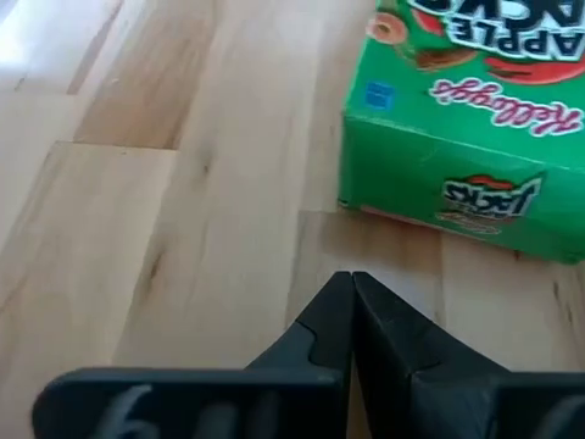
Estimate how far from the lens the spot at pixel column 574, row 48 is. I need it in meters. Around 0.093 m
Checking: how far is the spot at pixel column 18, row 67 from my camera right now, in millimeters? Around 156 mm
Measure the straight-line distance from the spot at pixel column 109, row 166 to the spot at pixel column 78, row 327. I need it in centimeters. Around 5.2 cm
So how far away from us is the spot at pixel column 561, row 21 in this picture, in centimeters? Around 9.7 cm
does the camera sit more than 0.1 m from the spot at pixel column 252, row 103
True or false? True
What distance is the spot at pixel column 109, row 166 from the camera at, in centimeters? Around 13.2 cm
